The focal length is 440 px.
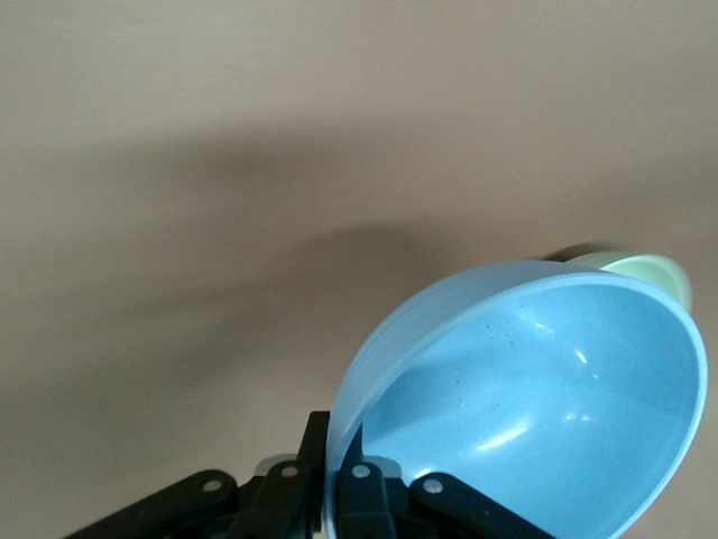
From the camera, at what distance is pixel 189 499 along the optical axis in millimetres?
104

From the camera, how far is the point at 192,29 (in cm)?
21.5

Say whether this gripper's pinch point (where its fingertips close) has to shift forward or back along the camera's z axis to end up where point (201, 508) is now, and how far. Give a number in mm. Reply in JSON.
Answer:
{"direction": "back", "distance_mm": 62}

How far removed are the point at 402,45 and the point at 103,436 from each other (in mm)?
309

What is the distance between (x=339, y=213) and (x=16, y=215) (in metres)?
0.17

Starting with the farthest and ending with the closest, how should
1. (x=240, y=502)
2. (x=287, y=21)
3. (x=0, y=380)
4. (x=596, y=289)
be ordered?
1. (x=0, y=380)
2. (x=287, y=21)
3. (x=596, y=289)
4. (x=240, y=502)

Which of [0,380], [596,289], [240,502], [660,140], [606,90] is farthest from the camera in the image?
[660,140]

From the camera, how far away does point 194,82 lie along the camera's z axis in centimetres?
22.4

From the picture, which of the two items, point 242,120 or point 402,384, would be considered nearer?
point 402,384

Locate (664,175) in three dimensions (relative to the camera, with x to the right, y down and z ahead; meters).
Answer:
(0.237, -0.077, 0.338)

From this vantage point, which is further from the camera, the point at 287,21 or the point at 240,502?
the point at 287,21

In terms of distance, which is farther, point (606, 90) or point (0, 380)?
point (606, 90)

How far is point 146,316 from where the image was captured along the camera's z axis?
26.3 cm

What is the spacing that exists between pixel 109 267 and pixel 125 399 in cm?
9.1

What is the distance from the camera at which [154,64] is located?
0.707 ft

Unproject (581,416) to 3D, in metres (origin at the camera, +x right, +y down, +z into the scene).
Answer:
(0.089, 0.058, 0.175)

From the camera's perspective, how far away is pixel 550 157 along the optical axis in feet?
0.99

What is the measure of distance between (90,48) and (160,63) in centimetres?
3.1

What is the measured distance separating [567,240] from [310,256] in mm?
200

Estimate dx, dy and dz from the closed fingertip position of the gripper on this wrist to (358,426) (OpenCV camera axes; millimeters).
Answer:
(9, -19, -41)

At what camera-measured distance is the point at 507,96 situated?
276mm

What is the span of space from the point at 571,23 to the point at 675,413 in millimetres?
238

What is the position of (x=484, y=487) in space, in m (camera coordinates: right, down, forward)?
(0.051, 0.089, 0.181)

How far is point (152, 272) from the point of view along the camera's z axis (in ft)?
0.83

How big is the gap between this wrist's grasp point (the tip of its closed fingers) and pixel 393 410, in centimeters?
2.9

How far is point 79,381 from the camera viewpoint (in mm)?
266

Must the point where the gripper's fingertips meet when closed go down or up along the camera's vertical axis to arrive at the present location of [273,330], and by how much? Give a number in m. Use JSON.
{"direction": "up", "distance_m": 0.025}
